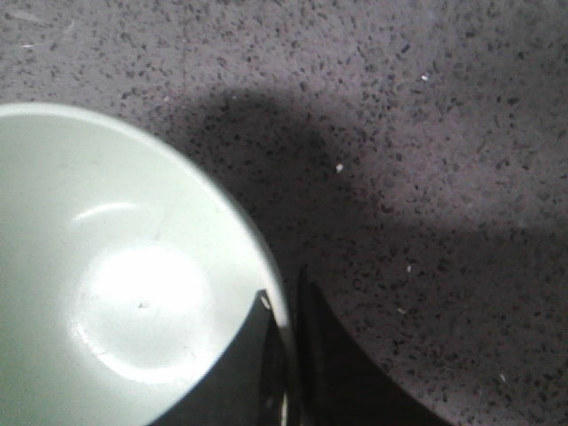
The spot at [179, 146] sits 169 millimetres from the camera.
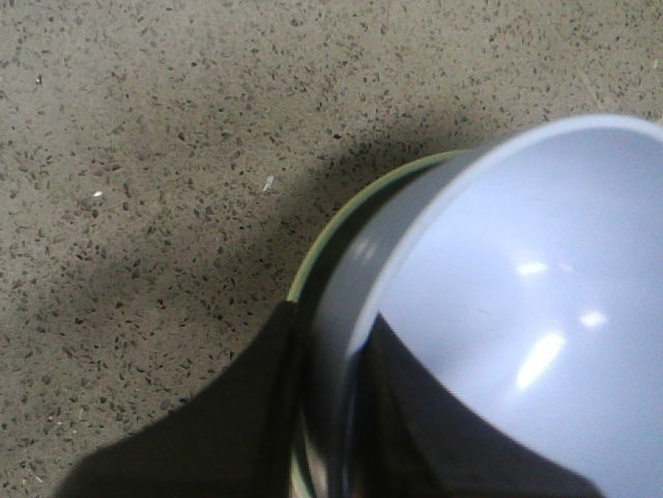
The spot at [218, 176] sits 192 millimetres from the camera.
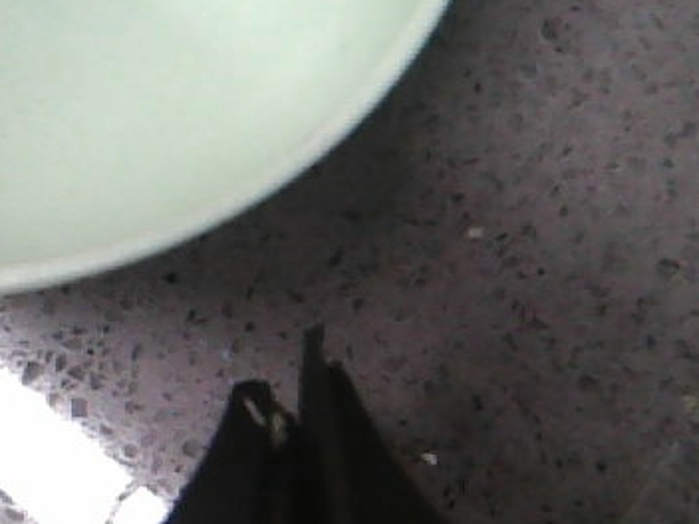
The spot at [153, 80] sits 157 millimetres from the camera.
